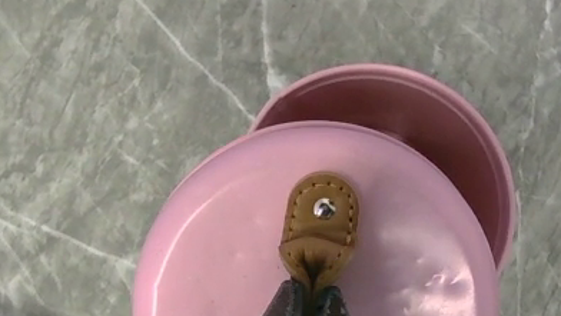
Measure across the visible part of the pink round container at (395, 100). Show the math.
True size ≈ 9.2 cm
Opposite edges: (300, 80), (514, 202)
Size in pixels = √((514 − 300)² + (202 − 80)²) = 246 px
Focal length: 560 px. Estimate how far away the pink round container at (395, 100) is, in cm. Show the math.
Depth = focal length × true size ÷ size in pixels = 560 × 9.2 ÷ 246 = 20.9 cm
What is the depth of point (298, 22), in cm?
35.8
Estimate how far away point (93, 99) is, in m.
0.362
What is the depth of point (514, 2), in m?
0.355
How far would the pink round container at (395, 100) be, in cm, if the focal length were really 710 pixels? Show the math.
Depth = focal length × true size ÷ size in pixels = 710 × 9.2 ÷ 246 = 26.6 cm
